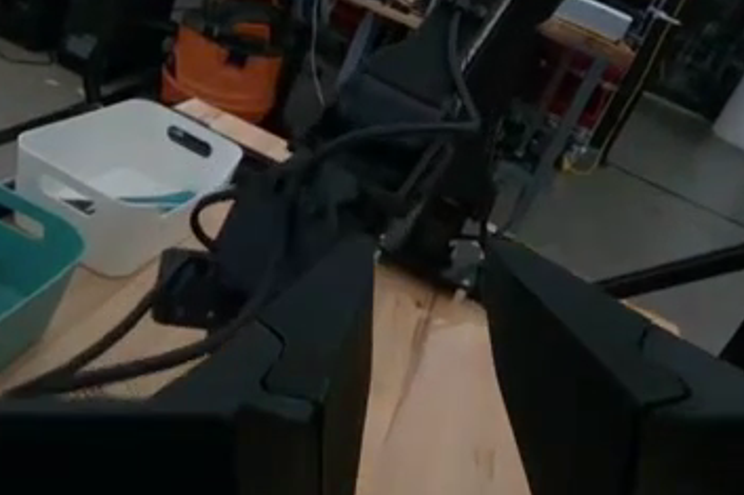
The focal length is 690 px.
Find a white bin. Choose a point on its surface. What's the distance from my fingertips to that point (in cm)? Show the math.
Where the fingertips would meet: pixel (440, 275), depth ≈ 11.0 cm
White bin: pixel (123, 163), depth ≈ 74.0 cm
Ahead = object depth − fingertip depth = 74.0 − 11.0 = 63.0 cm
Right of the fingertips ≈ -28.6 cm
Down from the fingertips ≈ -1.1 cm
Straight-line distance = √(ahead² + right² + down²) = √(63.0² + (-28.6)² + (-1.1)²) = 69.2 cm
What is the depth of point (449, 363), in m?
0.666
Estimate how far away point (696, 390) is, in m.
0.060
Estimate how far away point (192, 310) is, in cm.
39.8
